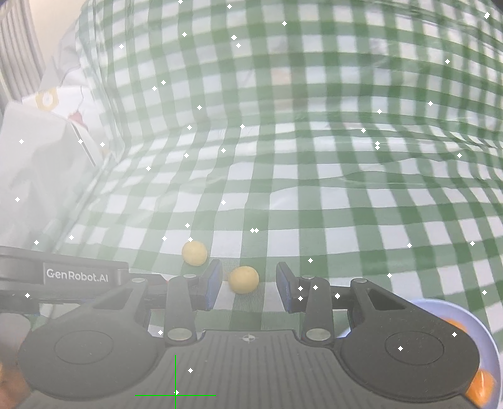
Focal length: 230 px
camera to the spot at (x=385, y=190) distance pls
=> 26.2 centimetres
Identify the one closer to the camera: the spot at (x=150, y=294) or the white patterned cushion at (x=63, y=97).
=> The spot at (x=150, y=294)
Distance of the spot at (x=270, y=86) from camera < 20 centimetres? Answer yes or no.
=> No
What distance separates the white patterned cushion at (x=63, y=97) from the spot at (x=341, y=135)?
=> 56.7 centimetres
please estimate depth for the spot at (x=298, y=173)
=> 30.9 centimetres
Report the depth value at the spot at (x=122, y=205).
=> 31.1 centimetres
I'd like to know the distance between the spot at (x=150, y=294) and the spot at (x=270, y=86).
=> 38.9 centimetres
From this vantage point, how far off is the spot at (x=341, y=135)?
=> 34.5 centimetres
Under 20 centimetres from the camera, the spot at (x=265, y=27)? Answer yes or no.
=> No
